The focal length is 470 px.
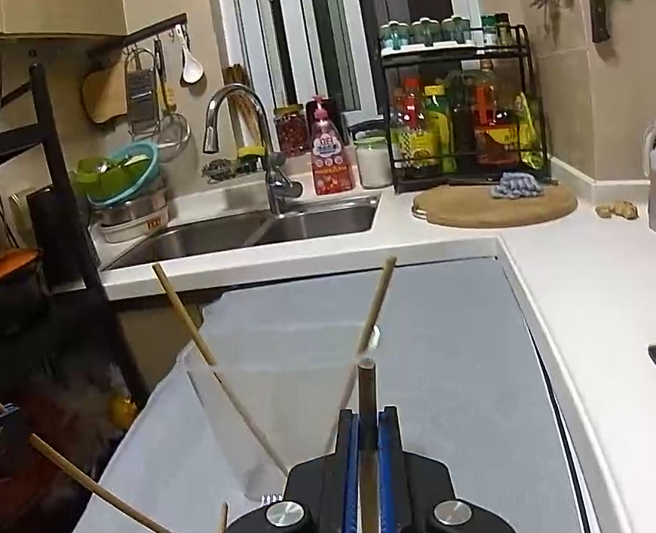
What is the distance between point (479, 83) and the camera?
1.07 meters

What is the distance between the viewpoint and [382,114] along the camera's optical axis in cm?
134.3

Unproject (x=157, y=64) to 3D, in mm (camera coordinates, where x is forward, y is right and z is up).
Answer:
(1295, -542, 644)

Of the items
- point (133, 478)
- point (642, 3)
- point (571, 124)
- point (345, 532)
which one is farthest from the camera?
point (571, 124)

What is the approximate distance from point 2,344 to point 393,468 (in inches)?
35.48

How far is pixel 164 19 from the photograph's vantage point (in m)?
1.25

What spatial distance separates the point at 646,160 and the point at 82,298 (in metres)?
1.15

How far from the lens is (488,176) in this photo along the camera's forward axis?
108.2 centimetres

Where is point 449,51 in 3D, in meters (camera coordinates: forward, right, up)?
(1.048, 0.291, 0.547)

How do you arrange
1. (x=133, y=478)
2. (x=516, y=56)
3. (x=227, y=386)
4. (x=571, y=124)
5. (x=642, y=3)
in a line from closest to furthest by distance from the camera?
1. (x=227, y=386)
2. (x=133, y=478)
3. (x=642, y=3)
4. (x=571, y=124)
5. (x=516, y=56)

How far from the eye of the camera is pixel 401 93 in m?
1.13

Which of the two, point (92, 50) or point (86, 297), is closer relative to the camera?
point (86, 297)

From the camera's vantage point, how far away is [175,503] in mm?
386

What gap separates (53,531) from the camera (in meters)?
0.69

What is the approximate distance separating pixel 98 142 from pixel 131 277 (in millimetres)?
773

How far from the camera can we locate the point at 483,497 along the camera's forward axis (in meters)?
0.33

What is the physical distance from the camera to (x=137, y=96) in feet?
4.38

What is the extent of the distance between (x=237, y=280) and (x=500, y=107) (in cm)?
76.5

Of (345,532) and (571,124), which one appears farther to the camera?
(571,124)

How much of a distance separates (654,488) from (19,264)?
3.149 ft

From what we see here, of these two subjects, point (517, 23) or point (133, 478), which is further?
point (517, 23)

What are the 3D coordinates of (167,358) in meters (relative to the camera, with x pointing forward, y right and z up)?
(0.976, -0.360, -0.198)

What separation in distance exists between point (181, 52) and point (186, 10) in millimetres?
141
